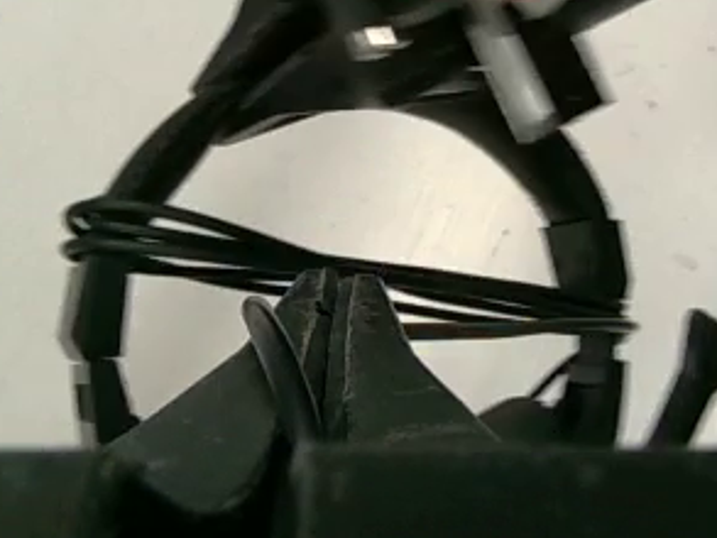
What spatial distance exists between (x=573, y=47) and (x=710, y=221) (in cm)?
40.5

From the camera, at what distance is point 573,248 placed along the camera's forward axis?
28.6 centimetres

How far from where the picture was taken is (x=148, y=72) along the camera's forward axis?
0.602m

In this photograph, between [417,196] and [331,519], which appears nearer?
[331,519]

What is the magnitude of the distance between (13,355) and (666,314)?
370 mm

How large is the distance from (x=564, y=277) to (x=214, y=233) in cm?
11.1

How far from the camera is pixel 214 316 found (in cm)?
55.5

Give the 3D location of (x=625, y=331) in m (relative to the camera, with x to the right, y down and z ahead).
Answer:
(0.079, 0.018, 0.286)

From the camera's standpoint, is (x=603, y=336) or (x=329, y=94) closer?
(x=329, y=94)

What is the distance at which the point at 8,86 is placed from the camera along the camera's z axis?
2.006 ft

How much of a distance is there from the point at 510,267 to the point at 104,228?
0.343 metres

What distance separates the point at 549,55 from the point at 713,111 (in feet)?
1.413

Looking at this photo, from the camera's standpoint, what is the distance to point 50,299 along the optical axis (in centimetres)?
57.0

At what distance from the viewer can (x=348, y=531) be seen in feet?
0.111

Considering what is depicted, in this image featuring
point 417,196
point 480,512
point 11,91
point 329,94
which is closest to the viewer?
point 480,512

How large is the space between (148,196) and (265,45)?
0.047 m

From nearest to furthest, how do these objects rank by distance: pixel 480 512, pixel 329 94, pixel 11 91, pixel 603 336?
1. pixel 480 512
2. pixel 329 94
3. pixel 603 336
4. pixel 11 91

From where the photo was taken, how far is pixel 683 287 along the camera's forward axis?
525 mm

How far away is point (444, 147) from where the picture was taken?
564 mm

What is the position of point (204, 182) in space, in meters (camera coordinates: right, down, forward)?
(-0.092, -0.053, 0.577)

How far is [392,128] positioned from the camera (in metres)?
0.571

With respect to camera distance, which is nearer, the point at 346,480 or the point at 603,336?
the point at 346,480

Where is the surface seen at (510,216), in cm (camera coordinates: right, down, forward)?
(8.7, -3.1, 54.8)
